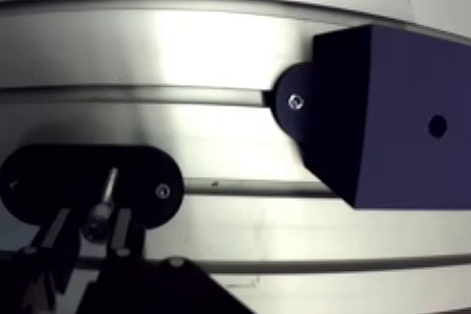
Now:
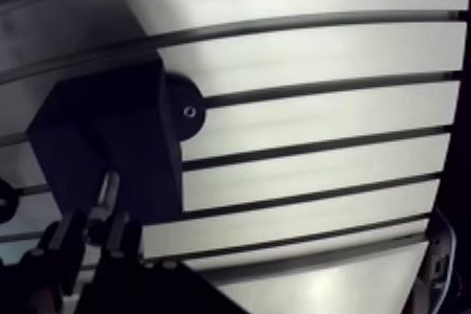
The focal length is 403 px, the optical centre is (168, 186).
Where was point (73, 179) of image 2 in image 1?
[402, 119]
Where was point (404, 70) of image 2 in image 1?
out of view
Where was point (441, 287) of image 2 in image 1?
out of view
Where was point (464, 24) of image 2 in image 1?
out of view
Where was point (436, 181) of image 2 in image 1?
out of view
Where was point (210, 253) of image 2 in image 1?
out of view
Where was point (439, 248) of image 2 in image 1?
out of view
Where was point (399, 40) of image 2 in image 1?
out of view
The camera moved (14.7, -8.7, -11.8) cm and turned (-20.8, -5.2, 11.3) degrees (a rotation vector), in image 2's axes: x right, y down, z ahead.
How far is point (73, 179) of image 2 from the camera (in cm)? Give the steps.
Match in image 1: (402, 119)
Lens distortion: too large to triangulate
Estimated depth ≈ 22.6 cm
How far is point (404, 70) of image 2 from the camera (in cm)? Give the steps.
Match in image 1: out of view, so can't triangulate
Estimated depth ≈ 24.9 cm
